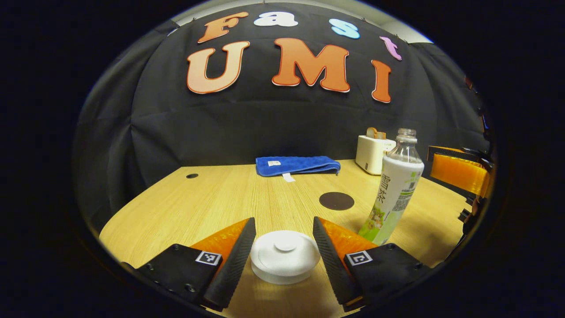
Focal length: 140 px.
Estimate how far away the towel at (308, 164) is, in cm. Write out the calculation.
Physical span ≈ 35.0 cm
Opposite edges: (256, 166), (339, 164)
Apparent span = √((339 - 256)² + (166 - 164)²) = 83 px
Depth = focal length × physical span / apparent span = 140 × 35.0 / 83 = 59.0 cm
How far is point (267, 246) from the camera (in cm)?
13.4
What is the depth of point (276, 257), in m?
0.12
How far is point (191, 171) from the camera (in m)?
0.58
